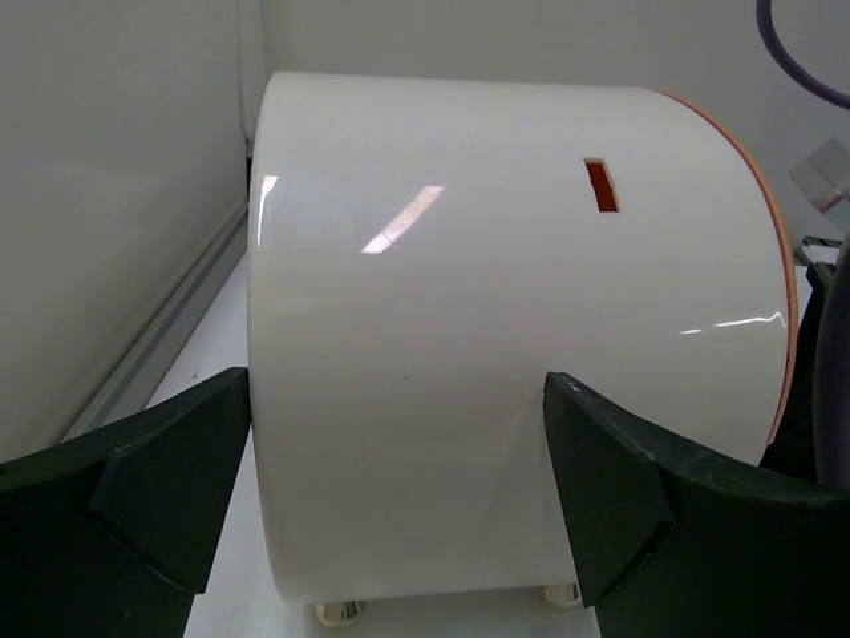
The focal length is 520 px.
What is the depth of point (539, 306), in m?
0.14
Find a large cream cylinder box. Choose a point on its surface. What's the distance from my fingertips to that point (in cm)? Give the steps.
Where the fingertips would meet: pixel (396, 382), depth ≈ 14.9 cm
Large cream cylinder box: pixel (461, 239), depth ≈ 14.6 cm
Ahead = object depth - fingertip depth = 14.6 - 14.9 = -0.3 cm
Right of the fingertips ≈ 1.8 cm
Down from the fingertips ≈ -4.0 cm
Total distance = √(ahead² + right² + down²) = √((-0.3)² + 1.8² + (-4.0)²) = 4.4 cm
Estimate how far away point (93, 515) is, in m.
0.08
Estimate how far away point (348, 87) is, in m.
0.18
